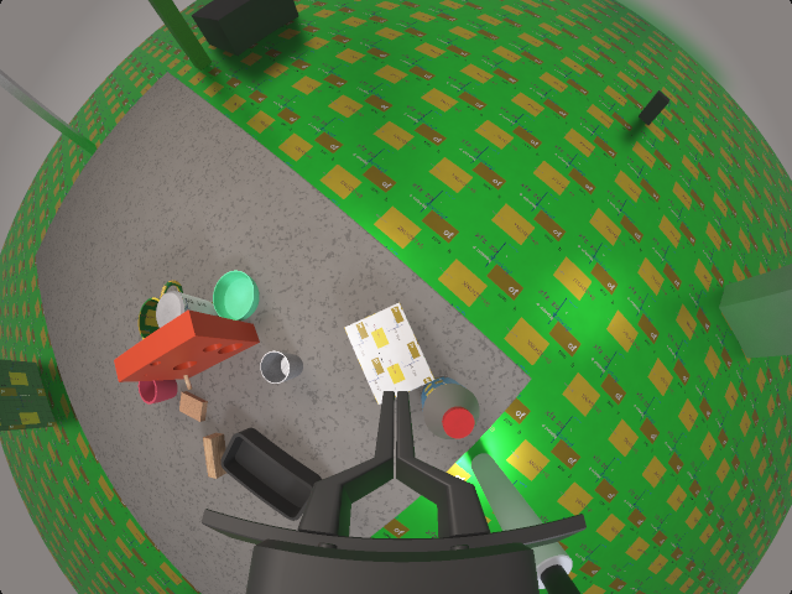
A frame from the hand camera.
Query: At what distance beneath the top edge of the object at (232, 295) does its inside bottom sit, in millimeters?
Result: 28 millimeters
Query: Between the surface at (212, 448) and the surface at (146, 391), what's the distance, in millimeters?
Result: 178 millimeters
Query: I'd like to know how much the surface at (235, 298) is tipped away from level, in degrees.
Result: 0°
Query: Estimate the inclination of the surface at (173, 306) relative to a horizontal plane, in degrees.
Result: 1°
